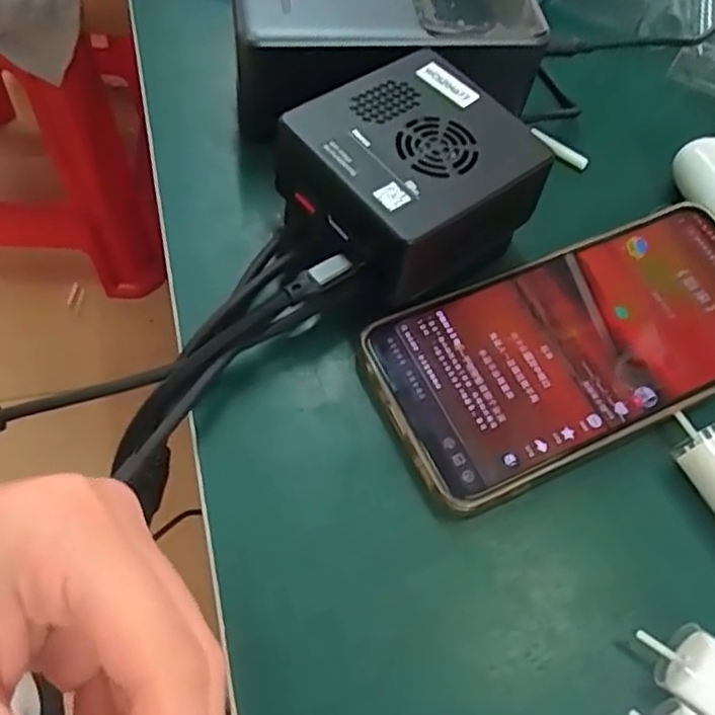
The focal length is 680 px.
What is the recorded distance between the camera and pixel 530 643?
21.9 centimetres

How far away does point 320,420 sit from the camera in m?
0.242

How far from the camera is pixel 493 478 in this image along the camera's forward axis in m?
0.225

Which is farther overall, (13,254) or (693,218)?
(13,254)

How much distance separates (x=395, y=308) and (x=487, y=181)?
2.17 inches

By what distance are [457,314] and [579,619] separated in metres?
0.112

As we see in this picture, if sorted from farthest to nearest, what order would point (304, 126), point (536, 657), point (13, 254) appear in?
1. point (13, 254)
2. point (304, 126)
3. point (536, 657)

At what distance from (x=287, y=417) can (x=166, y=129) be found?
15.6 centimetres

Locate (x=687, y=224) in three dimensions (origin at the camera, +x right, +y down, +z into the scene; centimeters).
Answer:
(13.8, -5.6, 28.5)

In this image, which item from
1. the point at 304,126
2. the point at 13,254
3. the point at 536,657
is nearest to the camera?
the point at 536,657

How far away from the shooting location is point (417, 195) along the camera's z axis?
0.762ft

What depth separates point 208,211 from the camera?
0.945ft

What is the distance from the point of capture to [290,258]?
10.15 inches

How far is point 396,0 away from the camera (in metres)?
0.281

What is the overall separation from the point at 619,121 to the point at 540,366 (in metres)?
0.163

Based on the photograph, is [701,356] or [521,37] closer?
[701,356]

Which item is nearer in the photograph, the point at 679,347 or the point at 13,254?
the point at 679,347

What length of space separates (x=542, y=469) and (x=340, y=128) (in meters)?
0.139

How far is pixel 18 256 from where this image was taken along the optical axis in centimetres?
104.5

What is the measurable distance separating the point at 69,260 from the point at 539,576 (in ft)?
3.296

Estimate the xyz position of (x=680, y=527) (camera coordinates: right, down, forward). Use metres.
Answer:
(0.111, 0.058, 0.234)

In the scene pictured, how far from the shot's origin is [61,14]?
2.168 feet

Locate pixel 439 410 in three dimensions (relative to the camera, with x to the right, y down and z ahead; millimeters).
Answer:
(28, 18, 235)
